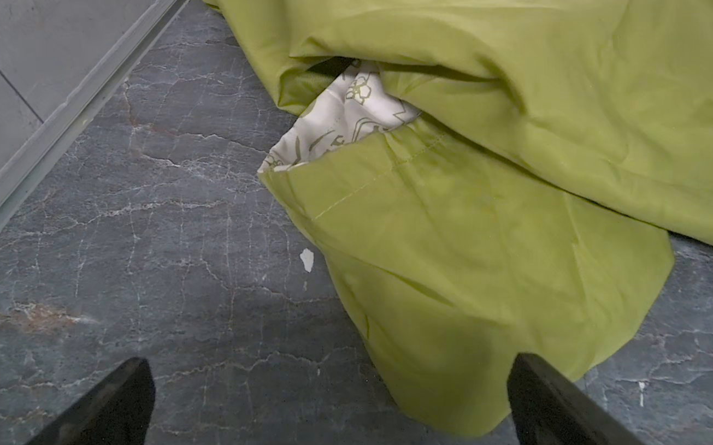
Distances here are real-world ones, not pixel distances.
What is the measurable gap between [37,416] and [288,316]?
97 mm

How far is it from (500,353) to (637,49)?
121 mm

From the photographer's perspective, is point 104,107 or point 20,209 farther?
point 104,107

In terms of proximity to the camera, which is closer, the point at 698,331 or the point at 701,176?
the point at 701,176

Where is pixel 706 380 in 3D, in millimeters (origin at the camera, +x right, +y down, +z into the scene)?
(136, 56, 161)

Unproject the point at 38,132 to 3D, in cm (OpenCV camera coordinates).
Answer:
(-24.1, -6.3, 25.6)

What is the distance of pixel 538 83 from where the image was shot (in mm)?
114

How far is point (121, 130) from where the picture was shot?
0.200 meters

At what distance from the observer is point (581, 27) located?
0.132 meters

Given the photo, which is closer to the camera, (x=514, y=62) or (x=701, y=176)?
(x=514, y=62)

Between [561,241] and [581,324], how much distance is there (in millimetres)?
26

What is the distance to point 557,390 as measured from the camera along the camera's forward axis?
0.083 m

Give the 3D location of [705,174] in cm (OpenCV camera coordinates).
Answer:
(13.1, -1.8, 14.6)

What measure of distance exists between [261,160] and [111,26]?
232 millimetres

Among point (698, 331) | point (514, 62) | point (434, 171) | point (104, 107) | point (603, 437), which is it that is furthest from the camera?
point (104, 107)

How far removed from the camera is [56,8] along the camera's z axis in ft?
0.792

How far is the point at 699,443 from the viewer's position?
0.151 metres

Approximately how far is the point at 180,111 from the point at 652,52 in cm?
23.1

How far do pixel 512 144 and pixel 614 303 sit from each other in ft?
0.210

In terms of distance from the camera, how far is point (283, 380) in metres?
0.149

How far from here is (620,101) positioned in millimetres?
139

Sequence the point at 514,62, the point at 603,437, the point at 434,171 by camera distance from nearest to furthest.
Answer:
the point at 603,437
the point at 514,62
the point at 434,171

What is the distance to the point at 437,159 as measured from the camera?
140 mm
